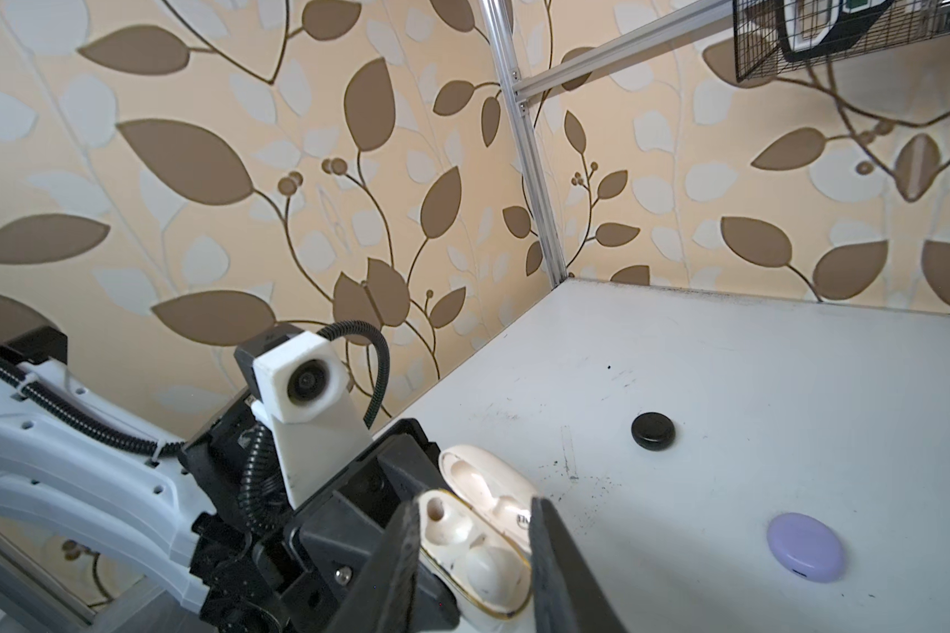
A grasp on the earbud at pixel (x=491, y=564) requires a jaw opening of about two centimetres.
